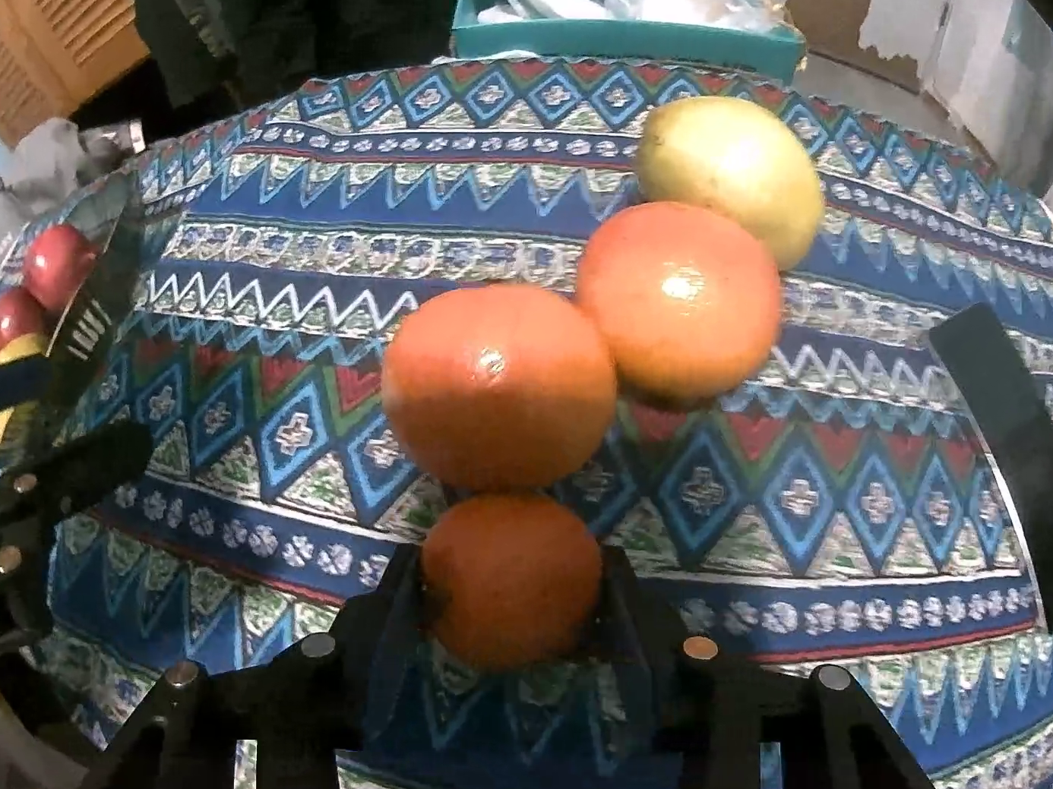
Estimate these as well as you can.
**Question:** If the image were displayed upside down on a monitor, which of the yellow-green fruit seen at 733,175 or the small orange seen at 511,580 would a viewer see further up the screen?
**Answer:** The small orange

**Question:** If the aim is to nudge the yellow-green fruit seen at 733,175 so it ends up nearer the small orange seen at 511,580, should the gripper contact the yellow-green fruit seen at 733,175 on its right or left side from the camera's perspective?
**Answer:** Right

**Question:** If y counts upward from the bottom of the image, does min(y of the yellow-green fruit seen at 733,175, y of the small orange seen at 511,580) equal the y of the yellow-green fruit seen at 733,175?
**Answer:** No

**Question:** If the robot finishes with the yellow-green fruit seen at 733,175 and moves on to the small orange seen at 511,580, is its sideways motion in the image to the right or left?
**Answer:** Left

